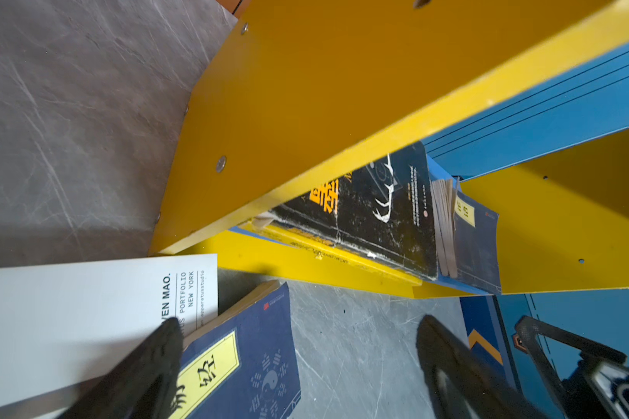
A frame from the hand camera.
If the larger white book at (39, 328) is pushed straight away from the navy book at (237, 379), which way does the larger white book at (39, 328) slide in the image, left or right?
=> left
Imagine looking back at the camera from the far side of the scene. Would the larger white book at (39, 328) be on your right or left compared to the navy book at (237, 379)?
=> right
